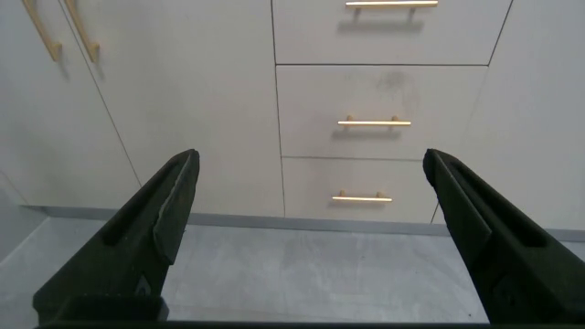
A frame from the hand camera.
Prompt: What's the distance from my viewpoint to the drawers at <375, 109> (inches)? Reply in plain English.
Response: Relative to the camera, the drawers at <375, 109> sits at a depth of 24.5 inches.

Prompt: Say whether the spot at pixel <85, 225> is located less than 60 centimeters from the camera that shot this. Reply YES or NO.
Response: NO

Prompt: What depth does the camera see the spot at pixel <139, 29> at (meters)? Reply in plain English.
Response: The spot at pixel <139, 29> lies at roughly 0.565 meters from the camera.

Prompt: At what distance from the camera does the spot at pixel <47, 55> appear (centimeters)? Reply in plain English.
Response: In this image, the depth of the spot at pixel <47, 55> is roughly 61.2 centimeters.

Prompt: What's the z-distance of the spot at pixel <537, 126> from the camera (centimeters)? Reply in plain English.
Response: From where the picture was taken, the spot at pixel <537, 126> is about 63.0 centimeters away.

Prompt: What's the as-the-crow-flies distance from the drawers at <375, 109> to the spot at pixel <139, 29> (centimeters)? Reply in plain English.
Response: The direct distance between the drawers at <375, 109> and the spot at pixel <139, 29> works out to 48.8 centimeters.

